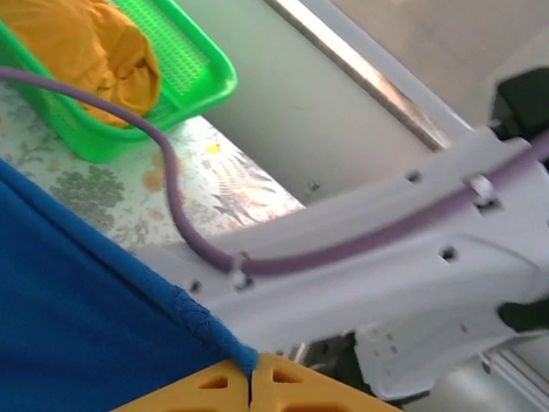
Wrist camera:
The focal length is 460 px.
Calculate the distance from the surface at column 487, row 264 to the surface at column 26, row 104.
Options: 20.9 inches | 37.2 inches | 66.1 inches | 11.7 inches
20.9 inches
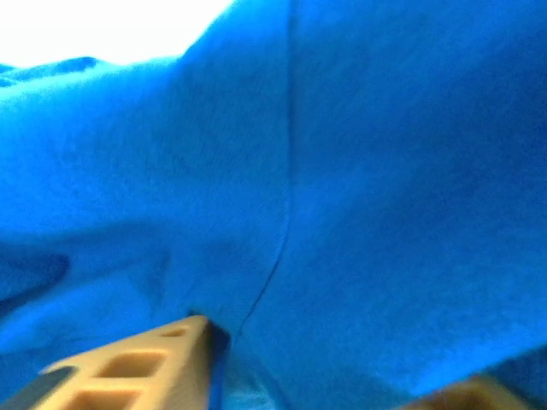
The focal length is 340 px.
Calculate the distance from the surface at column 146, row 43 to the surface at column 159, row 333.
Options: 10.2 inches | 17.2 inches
10.2 inches
